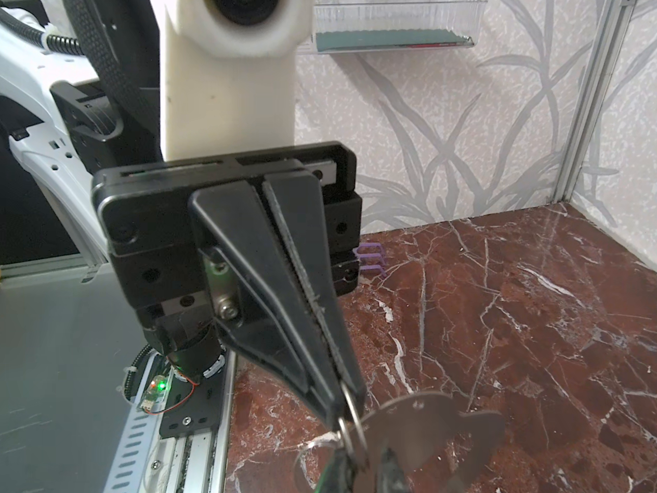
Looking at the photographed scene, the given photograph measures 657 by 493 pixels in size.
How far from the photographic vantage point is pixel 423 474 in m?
0.366

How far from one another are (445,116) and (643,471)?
596mm

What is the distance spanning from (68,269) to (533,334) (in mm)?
859

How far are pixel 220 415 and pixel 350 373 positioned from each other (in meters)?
0.421

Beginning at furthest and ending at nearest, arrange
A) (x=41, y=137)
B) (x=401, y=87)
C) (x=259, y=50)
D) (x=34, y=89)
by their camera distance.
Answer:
(x=401, y=87), (x=41, y=137), (x=34, y=89), (x=259, y=50)

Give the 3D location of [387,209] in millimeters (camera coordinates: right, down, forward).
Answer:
(136, -76, 791)

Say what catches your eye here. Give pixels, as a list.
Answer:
- keyring [423,435]

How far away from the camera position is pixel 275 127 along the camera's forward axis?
0.515 ft

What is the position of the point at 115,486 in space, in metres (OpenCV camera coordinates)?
(-0.236, 0.251, 0.404)

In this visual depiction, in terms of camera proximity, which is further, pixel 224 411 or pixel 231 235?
pixel 224 411

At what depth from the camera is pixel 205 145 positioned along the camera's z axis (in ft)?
0.493

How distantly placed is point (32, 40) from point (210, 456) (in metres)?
0.410

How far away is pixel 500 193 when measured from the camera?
0.796 m

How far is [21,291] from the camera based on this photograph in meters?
0.710

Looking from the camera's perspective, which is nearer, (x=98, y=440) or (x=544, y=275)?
(x=98, y=440)

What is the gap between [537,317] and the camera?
0.511 meters

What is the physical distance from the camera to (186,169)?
13.4 cm

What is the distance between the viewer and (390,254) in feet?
2.219
